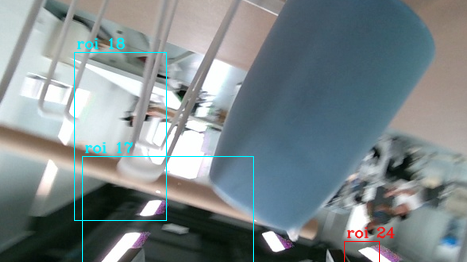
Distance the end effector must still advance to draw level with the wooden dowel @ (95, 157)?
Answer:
around 1.7 cm
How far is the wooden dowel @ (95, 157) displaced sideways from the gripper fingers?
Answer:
8.3 cm to the left
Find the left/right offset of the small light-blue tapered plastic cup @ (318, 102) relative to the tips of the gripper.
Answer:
3.6 cm to the right
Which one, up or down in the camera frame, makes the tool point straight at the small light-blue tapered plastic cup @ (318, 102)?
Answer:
up
